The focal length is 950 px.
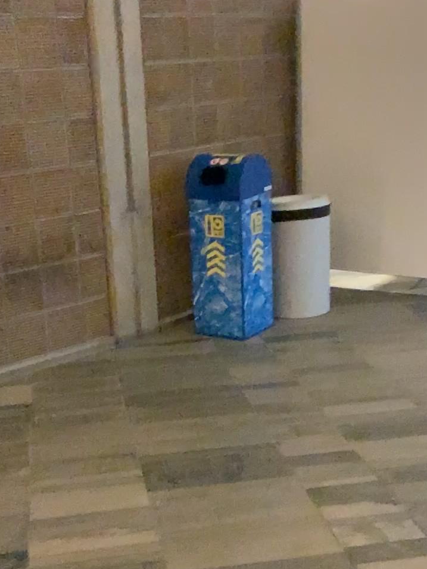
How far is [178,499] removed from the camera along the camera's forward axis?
11.6ft

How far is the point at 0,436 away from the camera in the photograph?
4234 millimetres

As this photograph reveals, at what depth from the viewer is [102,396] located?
4659mm

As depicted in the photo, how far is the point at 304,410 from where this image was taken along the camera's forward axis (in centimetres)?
441

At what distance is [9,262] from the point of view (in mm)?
5017

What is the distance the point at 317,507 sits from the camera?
3.44 meters

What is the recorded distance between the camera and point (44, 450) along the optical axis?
405cm
